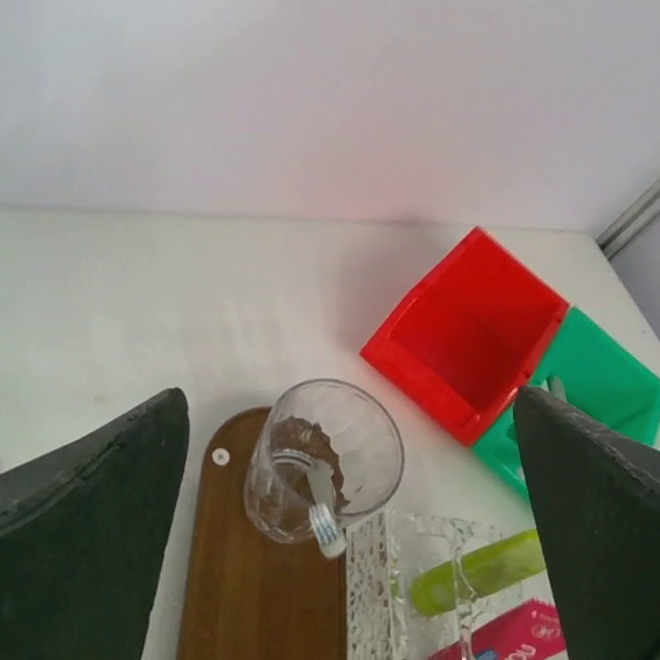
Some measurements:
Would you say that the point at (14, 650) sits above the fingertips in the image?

No.

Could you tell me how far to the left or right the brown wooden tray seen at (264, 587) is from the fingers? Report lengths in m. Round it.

0.06 m to the left.

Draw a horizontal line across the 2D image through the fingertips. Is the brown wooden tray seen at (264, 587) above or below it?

Below.

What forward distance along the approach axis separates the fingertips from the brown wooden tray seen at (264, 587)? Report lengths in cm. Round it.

3 cm.

